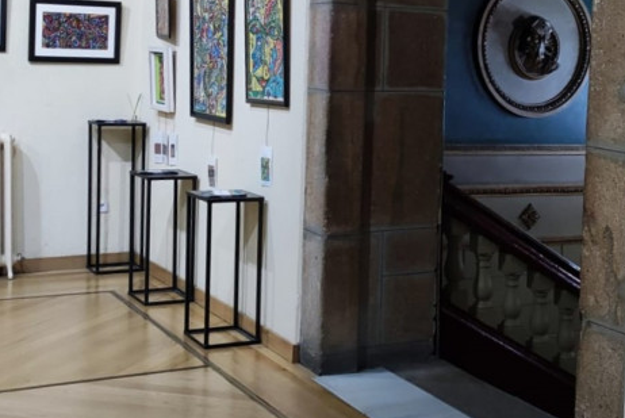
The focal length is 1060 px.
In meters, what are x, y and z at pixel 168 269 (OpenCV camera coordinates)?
(-0.92, 0.39, 6.94)

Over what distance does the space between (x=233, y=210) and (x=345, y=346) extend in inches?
49.3

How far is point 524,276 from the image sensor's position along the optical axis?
5446mm

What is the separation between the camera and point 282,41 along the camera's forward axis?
5217 millimetres

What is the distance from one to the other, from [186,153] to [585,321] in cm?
377

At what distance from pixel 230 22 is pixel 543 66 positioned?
269cm

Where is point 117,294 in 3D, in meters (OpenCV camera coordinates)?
(-1.20, 0.52, 6.71)

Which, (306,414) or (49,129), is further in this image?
(49,129)

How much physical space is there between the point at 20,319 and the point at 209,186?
125 centimetres

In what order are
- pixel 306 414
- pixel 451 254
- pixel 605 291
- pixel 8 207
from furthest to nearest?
pixel 8 207 > pixel 451 254 > pixel 306 414 > pixel 605 291

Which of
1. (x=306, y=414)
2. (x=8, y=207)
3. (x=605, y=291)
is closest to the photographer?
(x=605, y=291)

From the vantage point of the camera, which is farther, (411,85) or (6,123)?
(6,123)

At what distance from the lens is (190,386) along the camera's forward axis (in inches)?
192

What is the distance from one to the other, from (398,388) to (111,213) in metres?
3.26

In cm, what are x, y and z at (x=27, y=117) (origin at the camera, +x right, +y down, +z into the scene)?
(-186, -61, 713)

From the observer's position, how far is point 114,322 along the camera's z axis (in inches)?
236

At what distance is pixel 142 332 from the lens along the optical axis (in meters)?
5.78

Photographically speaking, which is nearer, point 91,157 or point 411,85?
point 411,85

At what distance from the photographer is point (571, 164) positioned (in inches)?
301

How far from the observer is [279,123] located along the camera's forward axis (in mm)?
5336

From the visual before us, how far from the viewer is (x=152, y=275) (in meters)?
7.16

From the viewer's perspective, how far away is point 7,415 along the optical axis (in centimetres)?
448

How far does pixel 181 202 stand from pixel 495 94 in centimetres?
230
